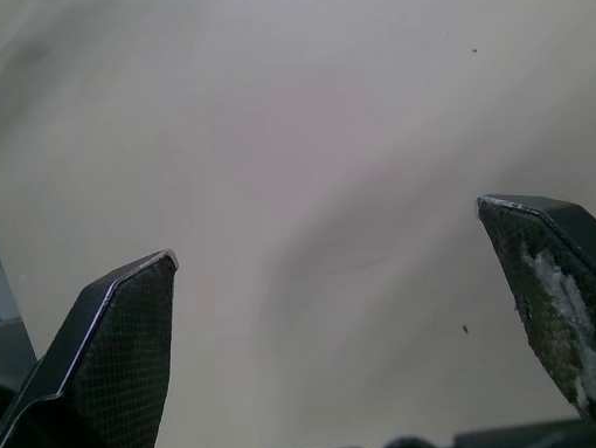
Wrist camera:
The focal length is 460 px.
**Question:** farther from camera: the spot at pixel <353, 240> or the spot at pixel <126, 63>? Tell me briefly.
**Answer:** The more distant is the spot at pixel <126, 63>.

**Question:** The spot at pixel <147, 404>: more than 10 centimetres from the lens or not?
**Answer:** No.

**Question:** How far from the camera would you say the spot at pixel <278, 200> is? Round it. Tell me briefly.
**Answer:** Somewhere near 18 centimetres.

